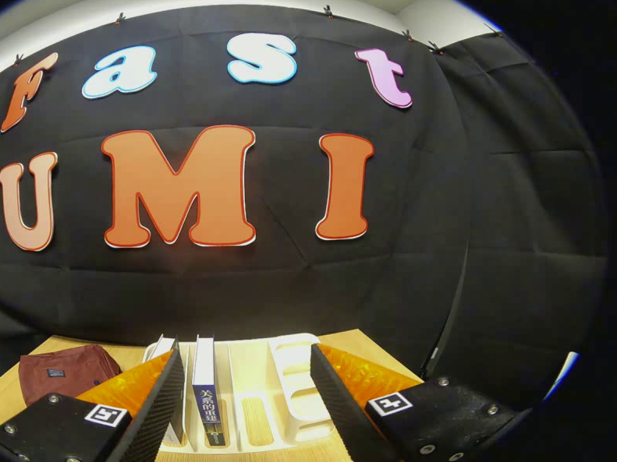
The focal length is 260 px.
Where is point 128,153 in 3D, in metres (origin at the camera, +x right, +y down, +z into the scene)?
(-0.443, -0.242, 0.489)

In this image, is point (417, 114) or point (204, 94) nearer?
point (204, 94)

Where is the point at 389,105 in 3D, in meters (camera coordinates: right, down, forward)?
(0.319, -0.482, 0.740)

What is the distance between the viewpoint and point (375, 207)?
30.62 inches

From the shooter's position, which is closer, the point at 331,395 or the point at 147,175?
the point at 331,395

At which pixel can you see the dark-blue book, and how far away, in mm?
(207,390), 265 mm

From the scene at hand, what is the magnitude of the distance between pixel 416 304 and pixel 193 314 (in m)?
0.827

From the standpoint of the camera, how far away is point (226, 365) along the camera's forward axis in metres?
0.436

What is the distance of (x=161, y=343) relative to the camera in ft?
1.114

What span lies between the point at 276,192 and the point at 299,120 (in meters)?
0.248

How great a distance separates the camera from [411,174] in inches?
31.86

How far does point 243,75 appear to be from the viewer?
0.584m

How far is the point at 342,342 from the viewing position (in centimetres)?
78.5

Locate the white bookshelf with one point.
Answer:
(292, 398)

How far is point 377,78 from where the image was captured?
0.706 m

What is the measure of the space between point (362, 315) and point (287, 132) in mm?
720

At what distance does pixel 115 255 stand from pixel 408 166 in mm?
957

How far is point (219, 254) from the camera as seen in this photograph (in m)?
0.615

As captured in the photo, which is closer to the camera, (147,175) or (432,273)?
(147,175)
